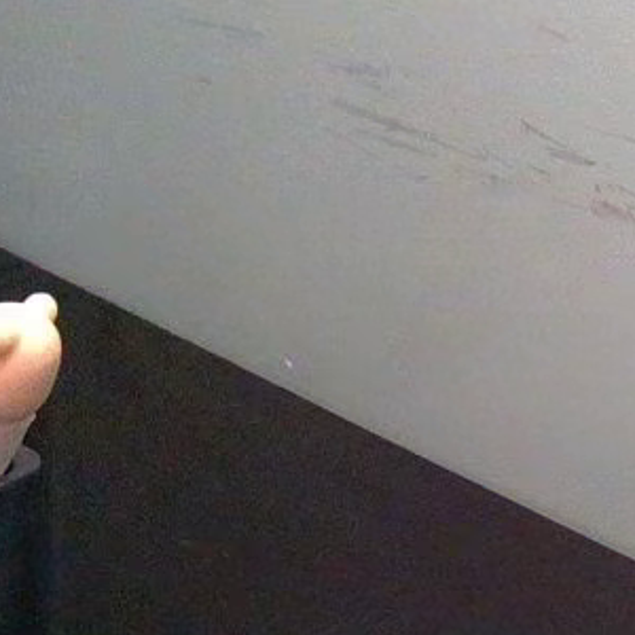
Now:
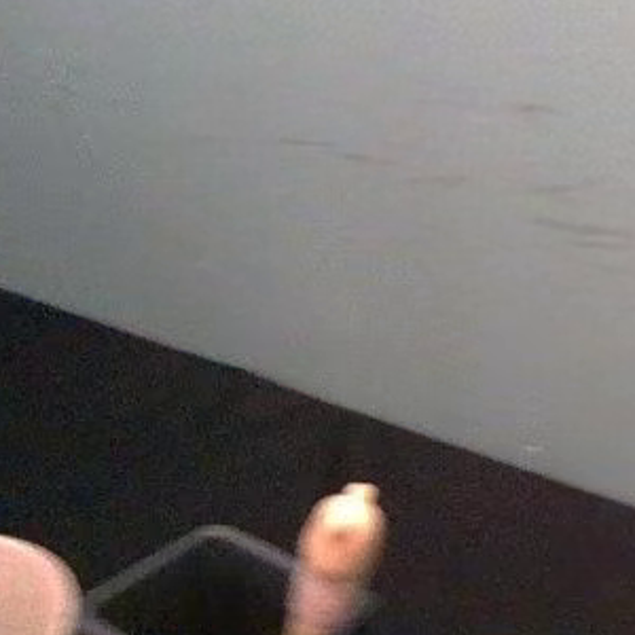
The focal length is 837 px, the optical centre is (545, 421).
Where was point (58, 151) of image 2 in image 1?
out of view
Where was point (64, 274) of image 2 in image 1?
out of view
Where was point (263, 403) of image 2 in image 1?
out of view
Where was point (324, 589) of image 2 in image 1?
out of view
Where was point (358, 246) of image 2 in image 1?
[112, 86]
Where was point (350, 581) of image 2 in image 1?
out of view
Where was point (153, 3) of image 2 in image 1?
out of view
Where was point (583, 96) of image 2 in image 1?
out of view
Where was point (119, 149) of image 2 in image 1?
out of view
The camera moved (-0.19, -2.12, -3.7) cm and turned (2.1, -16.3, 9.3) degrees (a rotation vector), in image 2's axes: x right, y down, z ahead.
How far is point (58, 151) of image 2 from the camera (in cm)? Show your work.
Same point in image 1: out of view, so can't triangulate
Estimated depth: about 65.0 cm
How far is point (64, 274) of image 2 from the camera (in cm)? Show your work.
Same point in image 1: out of view, so can't triangulate
Estimated depth: about 70.8 cm
